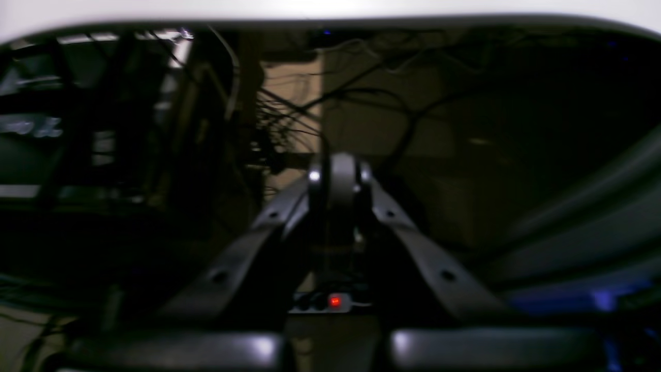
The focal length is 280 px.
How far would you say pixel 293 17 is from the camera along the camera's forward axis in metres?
0.188

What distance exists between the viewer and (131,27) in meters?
0.196

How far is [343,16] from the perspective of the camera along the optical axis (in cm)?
18.7

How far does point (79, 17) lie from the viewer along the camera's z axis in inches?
7.84

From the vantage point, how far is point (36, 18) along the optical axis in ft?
0.674

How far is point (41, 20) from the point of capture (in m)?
0.202

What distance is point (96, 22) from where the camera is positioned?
7.68 inches
